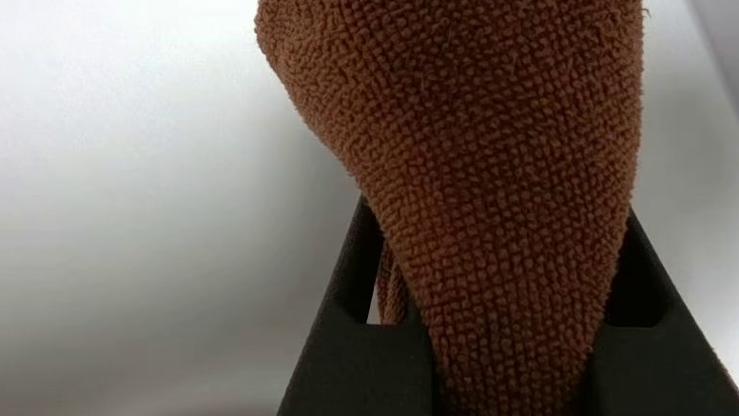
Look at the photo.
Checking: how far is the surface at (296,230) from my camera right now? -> 19.0cm.
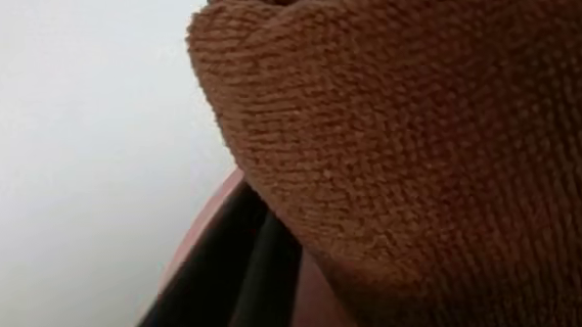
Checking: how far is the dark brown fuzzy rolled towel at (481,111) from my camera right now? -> 7.0cm.
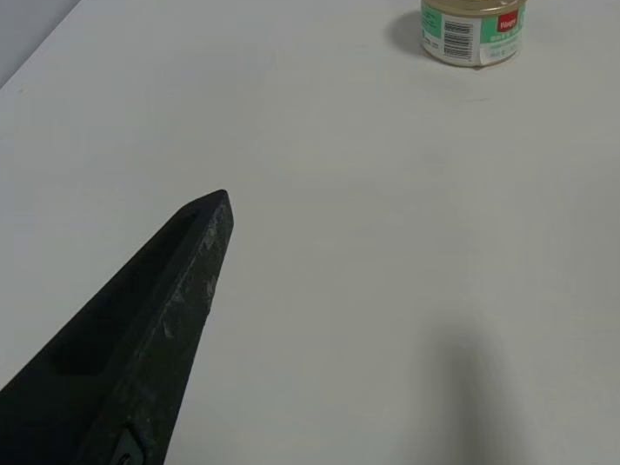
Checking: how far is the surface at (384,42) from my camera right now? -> 36.3cm.
